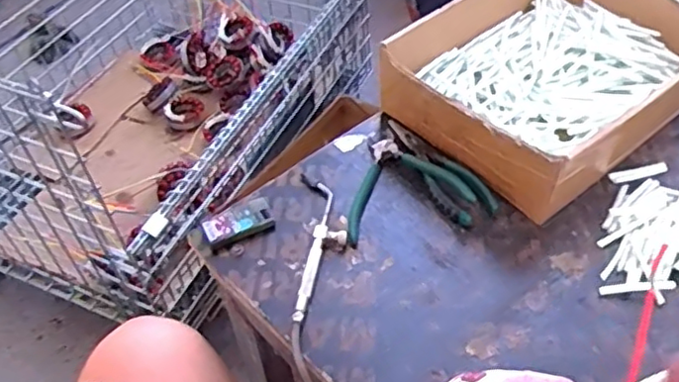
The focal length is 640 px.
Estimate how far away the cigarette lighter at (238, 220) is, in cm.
63.4
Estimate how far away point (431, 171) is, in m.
0.649
